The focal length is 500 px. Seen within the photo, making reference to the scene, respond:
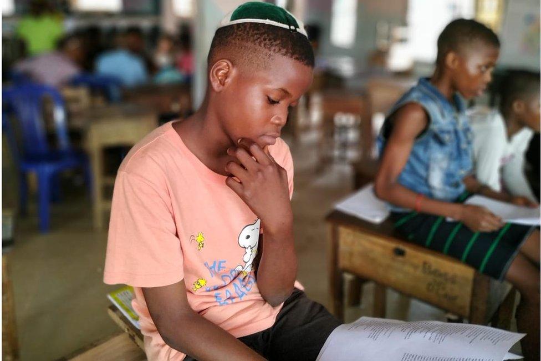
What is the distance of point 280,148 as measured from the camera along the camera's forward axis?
127 cm

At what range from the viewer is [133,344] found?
4.18ft

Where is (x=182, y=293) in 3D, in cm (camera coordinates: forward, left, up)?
(105, 18, -24)

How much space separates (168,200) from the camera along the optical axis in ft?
3.48

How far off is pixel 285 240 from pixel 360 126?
3517 mm

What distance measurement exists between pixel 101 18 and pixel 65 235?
22.3 ft

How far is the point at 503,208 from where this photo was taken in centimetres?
168

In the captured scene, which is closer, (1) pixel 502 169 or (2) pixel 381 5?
(1) pixel 502 169

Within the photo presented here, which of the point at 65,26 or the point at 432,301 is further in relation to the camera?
the point at 65,26

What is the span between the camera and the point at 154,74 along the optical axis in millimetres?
5965

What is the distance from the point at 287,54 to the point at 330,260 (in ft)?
3.62

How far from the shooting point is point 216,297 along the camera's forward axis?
45.2 inches

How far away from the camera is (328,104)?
4465mm

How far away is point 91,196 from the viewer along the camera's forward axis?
3.90 metres

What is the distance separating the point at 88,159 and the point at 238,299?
2.71 m

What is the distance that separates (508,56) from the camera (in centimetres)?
470

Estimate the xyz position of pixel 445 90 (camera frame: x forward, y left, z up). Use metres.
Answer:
(1.71, -0.60, 0.31)

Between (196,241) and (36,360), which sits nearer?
(196,241)

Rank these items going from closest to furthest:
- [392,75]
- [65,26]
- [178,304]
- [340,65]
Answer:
[178,304], [392,75], [340,65], [65,26]

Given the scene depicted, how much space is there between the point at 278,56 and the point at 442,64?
0.89m

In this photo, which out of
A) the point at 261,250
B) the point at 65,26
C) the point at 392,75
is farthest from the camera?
the point at 65,26

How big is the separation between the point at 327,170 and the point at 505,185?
2.67 metres

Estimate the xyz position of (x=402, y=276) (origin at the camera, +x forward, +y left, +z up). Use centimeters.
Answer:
(175, -46, -34)
